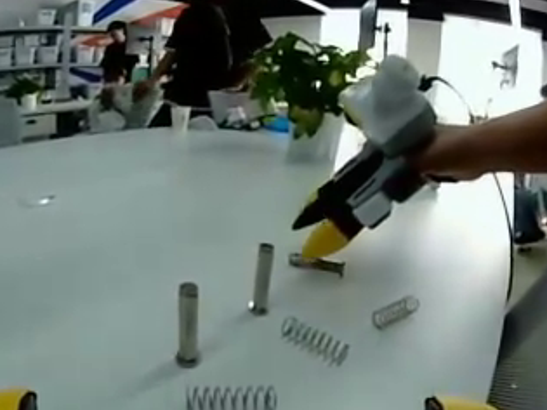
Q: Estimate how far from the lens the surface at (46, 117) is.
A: The estimated depth of the surface at (46, 117) from the camera is 2313 mm.
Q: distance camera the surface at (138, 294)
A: Along the camera's viewing axis, the surface at (138, 294) is 291 mm out.
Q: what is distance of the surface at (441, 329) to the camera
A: The distance from the camera to the surface at (441, 329) is 286 mm.
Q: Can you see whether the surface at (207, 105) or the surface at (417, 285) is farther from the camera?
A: Of the surface at (207, 105) and the surface at (417, 285), the one farther from the camera is the surface at (207, 105).
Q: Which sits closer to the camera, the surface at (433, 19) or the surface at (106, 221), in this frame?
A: For the surface at (433, 19) versus the surface at (106, 221), closer to the camera is the surface at (106, 221).
